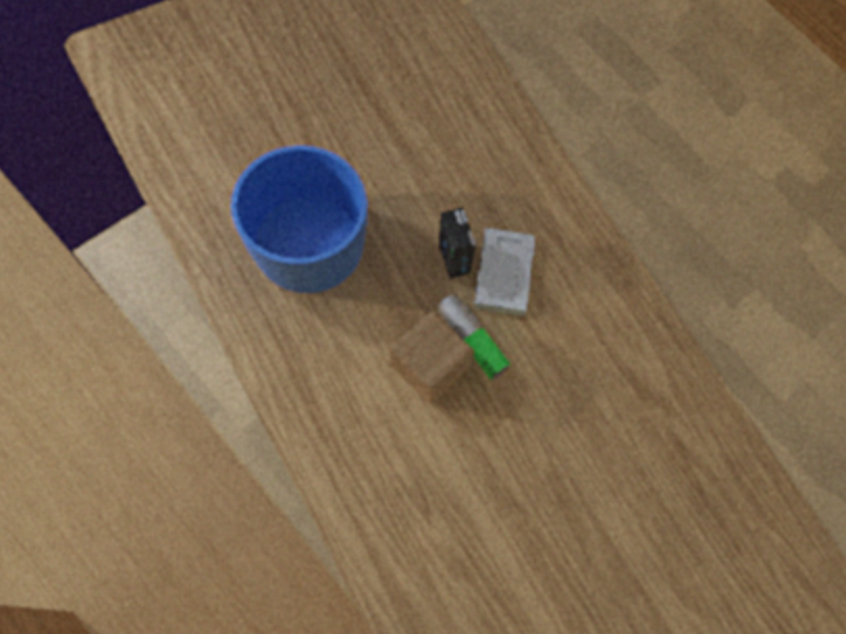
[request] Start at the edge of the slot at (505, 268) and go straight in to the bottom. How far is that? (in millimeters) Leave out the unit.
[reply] 4
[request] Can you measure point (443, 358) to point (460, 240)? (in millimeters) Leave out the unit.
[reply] 83
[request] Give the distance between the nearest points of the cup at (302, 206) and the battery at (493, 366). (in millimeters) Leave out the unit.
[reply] 66
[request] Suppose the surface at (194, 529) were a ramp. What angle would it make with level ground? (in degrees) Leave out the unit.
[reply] 0
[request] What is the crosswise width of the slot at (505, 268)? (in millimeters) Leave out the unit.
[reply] 19
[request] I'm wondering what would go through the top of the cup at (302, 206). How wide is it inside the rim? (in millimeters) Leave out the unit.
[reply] 81
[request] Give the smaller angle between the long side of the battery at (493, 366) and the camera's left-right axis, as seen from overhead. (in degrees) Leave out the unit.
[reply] 55
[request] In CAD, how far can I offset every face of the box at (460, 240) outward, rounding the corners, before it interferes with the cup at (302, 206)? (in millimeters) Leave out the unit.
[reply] 51
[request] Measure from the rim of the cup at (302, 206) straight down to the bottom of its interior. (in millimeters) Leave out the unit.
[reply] 58
